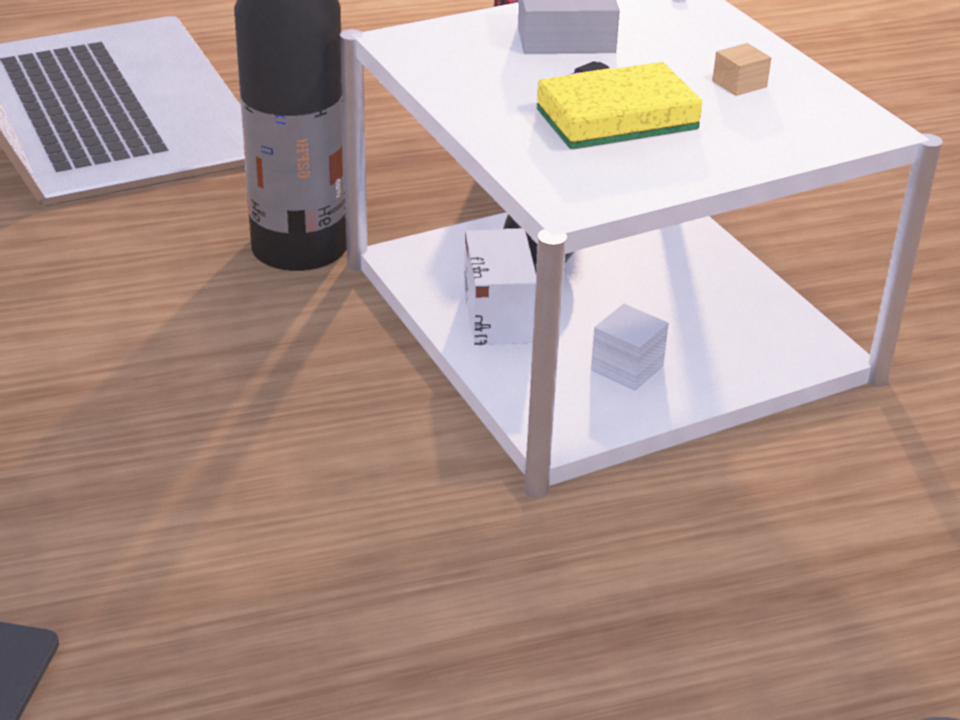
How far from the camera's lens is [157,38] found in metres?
1.755

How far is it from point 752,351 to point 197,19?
2.792 feet

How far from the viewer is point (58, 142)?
156.2 centimetres

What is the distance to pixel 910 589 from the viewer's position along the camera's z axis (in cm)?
110.9

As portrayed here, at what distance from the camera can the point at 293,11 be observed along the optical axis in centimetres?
127.1

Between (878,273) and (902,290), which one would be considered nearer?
(902,290)

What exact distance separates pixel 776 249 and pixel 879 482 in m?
0.326

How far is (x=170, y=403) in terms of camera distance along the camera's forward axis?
1255 mm

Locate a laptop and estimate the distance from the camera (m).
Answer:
(114,110), 1.616 m

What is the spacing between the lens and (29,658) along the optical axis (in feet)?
3.367

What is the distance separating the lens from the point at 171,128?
1591 millimetres

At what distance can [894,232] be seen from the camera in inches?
58.64

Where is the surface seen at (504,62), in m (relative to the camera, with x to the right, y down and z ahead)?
(0.019, -0.236, 1.254)

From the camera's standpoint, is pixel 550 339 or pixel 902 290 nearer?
pixel 550 339

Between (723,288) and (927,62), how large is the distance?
571mm

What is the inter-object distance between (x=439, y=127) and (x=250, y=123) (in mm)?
235

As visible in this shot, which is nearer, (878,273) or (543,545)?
(543,545)

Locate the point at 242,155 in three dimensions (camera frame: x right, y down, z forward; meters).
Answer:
(-0.233, -0.201, 1.551)
